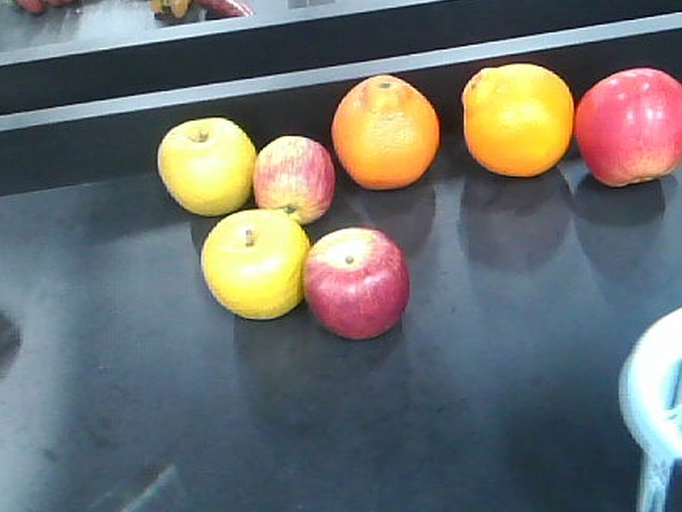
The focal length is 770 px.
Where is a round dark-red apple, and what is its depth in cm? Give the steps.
Position in the image: (634, 118)
Opposite edges: (618, 72), (653, 178)
Size in pixels = sqrt((653 - 618)^2 + (178 - 72)^2) = 112 px
Actual size ≈ 8.7 cm
Distance from the camera = focal length * actual size / size in pixels = 770 * 8.7 / 112 = 59.8 cm
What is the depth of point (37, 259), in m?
0.656
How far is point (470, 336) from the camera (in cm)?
56.9
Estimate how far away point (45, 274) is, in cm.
64.4
